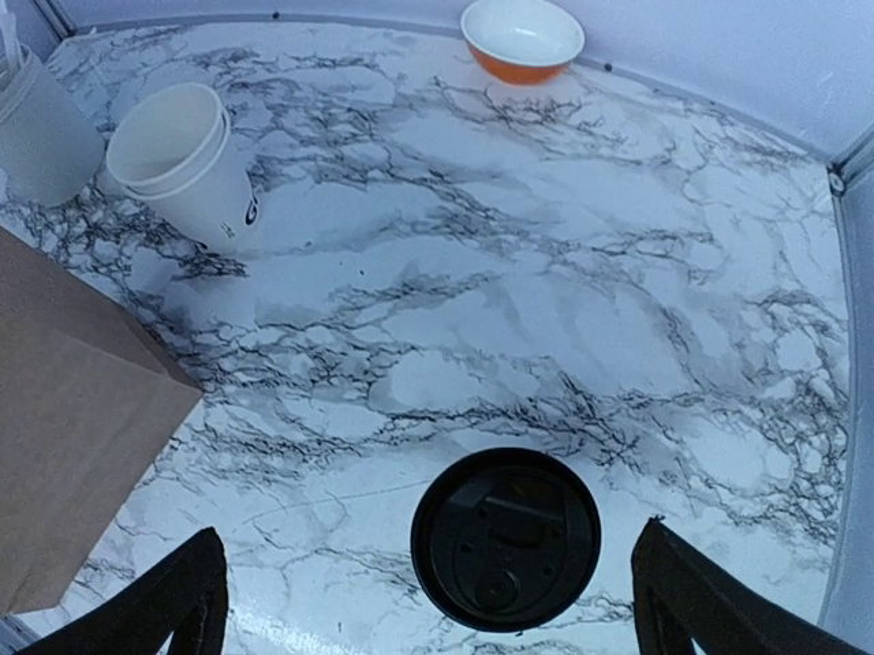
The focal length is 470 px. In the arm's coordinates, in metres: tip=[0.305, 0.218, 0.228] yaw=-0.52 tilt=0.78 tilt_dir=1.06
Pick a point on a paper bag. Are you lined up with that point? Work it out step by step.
Paper bag: at (96, 399)
Going straight down, the gripper lands at: (433, 521)
Gap right in the picture ≈ -0.190 m
Gap up in the picture ≈ 0.052 m
Picture right, in the arm's axes = (cos(yaw), sin(yaw)) = (cos(-0.52), sin(-0.52)) = (0.868, -0.497)
Picture up, in the arm's axes = (-sin(yaw), cos(yaw)) = (0.497, 0.868)
Move = gap right × picture right + gap up × picture up = -0.190 × (0.868, -0.497) + 0.052 × (0.497, 0.868) = (-0.139, 0.140) m
New position = tip + move = (0.305, 0.218) + (-0.139, 0.140) = (0.166, 0.358) m
Distance to move = √((-0.139)² + 0.140²) = 0.197 m
Lined up (within 0.02 m)? 0.197 ≥ 0.02, so no
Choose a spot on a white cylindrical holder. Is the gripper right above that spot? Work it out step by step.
White cylindrical holder: at (213, 198)
Going straight down, the gripper lands at: (433, 521)
Gap right in the picture ≈ -0.146 m
Gap up in the picture ≈ 0.196 m
Picture right, in the arm's axes = (cos(yaw), sin(yaw)) = (cos(-0.52), sin(-0.52)) = (0.868, -0.497)
Picture up, in the arm's axes = (-sin(yaw), cos(yaw)) = (0.497, 0.868)
Move = gap right × picture right + gap up × picture up = -0.146 × (0.868, -0.497) + 0.196 × (0.497, 0.868) = (-0.029, 0.243) m
New position = tip + move = (0.305, 0.218) + (-0.029, 0.243) = (0.276, 0.461) m
Distance to move = √((-0.029)² + 0.243²) = 0.245 m
Lined up (within 0.02 m)? 0.245 ≥ 0.02, so no
